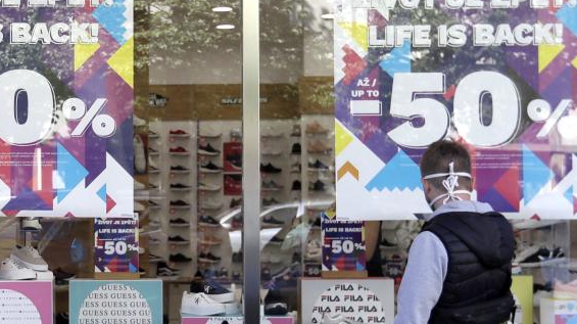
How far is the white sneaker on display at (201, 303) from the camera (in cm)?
596.9
